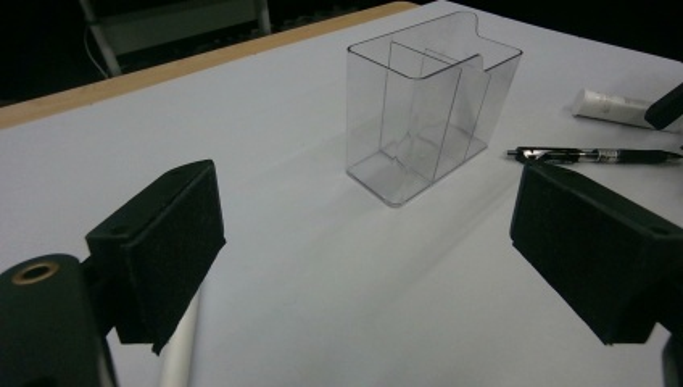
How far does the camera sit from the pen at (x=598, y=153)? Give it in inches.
Approx. 11.6 in

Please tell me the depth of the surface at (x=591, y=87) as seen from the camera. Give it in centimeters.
Approx. 39.9 cm

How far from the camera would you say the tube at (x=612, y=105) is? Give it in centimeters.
Approx. 33.4 cm

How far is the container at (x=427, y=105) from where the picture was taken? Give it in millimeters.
Approx. 211 mm

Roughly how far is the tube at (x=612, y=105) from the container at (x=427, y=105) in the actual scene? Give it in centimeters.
Approx. 24.5 cm

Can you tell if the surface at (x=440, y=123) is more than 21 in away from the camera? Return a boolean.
False

